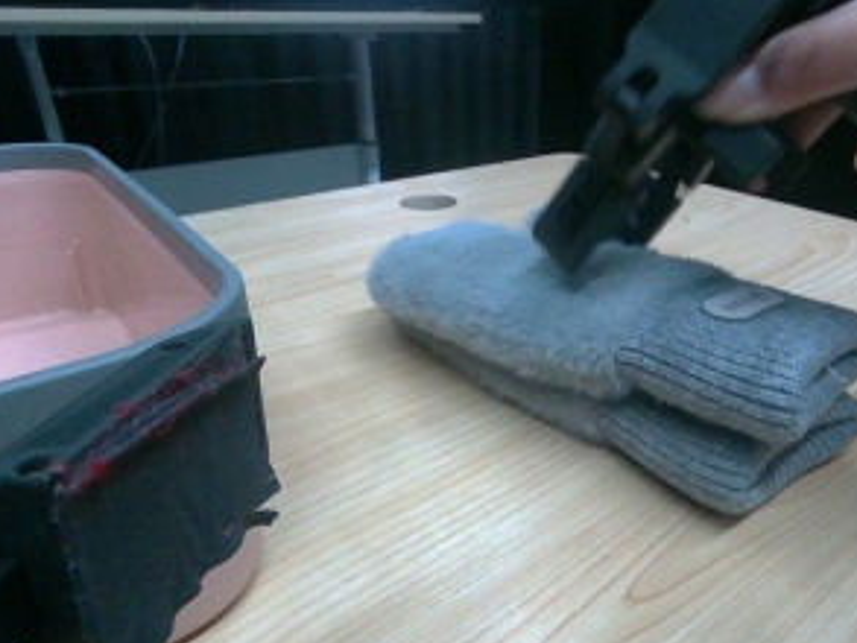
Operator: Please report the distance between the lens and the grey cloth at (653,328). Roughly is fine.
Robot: 0.21 m.
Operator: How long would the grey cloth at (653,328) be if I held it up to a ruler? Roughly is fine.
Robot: 0.20 m.
